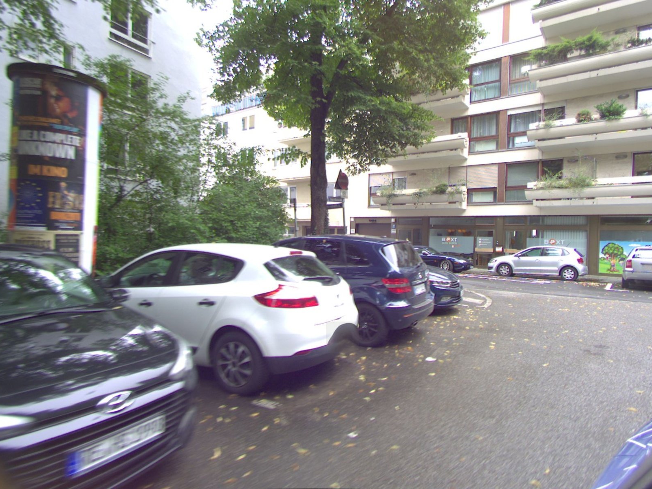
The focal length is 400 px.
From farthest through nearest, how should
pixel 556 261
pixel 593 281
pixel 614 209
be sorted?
1. pixel 614 209
2. pixel 556 261
3. pixel 593 281

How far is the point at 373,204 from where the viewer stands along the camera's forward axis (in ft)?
87.3

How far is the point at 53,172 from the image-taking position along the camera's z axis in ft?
21.6

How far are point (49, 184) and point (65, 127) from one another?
955 millimetres

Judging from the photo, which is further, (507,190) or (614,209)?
(507,190)

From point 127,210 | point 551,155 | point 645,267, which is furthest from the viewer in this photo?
point 551,155

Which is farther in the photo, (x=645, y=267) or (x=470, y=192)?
(x=470, y=192)

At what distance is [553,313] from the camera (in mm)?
8341

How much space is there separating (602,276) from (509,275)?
3.97m

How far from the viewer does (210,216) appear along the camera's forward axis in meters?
9.81

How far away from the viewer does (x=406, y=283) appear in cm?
587

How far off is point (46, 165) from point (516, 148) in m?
21.1

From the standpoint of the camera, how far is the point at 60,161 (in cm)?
666

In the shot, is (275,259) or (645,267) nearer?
(275,259)

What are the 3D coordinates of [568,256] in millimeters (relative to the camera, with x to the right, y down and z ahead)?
(10084, 478, 17103)

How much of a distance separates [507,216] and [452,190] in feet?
10.5

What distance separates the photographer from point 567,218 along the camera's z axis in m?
20.3

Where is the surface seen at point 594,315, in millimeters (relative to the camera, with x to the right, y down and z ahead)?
(5347, 1356, 8204)

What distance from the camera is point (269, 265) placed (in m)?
4.13

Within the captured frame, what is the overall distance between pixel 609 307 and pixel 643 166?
17.5 m

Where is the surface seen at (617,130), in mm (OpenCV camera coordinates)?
(13350, -5045, 18837)

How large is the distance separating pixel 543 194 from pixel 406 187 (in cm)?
827

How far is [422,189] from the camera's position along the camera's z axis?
23.1 m
